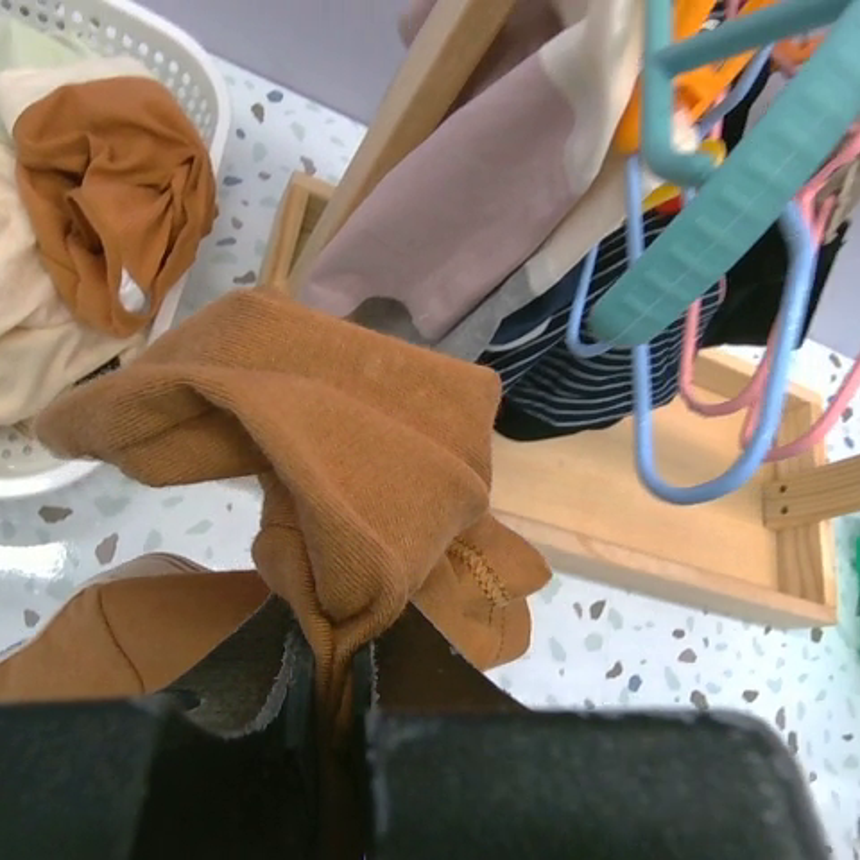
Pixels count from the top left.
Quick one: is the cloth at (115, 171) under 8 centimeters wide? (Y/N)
N.
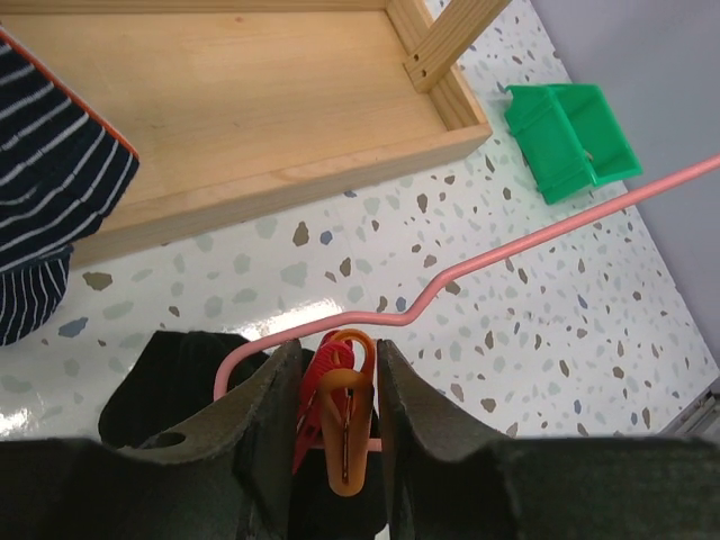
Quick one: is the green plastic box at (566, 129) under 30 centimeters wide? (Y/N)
Y.
